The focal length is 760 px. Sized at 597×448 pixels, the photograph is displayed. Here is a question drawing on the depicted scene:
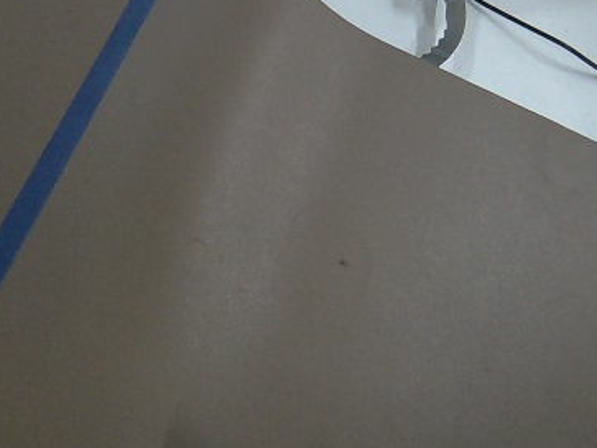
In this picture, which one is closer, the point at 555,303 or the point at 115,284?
the point at 115,284

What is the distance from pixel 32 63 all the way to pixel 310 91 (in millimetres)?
118

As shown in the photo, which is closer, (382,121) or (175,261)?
(175,261)

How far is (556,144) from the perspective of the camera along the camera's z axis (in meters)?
0.37

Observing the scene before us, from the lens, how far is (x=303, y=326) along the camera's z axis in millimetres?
295

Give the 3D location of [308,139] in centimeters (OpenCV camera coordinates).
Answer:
(0.4, -3.6, 32.7)

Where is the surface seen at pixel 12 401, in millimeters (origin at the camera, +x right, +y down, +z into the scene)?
(-94, 58, 253)

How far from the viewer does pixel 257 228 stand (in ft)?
1.00

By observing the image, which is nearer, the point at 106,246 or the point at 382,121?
the point at 106,246

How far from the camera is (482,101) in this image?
0.37 m

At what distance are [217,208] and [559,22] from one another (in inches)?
14.73

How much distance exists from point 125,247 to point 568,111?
36.4cm

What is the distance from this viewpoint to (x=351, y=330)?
30.2 cm

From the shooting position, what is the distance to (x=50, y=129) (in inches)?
11.46

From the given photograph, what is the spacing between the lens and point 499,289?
330mm

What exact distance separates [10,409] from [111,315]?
4.4 centimetres

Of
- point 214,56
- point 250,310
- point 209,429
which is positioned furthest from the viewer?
point 214,56

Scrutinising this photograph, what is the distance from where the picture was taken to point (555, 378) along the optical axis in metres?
0.32

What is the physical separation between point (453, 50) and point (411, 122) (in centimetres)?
16.3

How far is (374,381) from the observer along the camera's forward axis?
0.973 feet

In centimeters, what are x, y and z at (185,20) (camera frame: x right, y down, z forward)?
(-5.0, -8.9, 32.9)

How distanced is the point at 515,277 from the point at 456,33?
0.22 metres

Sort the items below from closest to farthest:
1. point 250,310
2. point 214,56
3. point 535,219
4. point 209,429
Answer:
point 209,429 < point 250,310 < point 214,56 < point 535,219
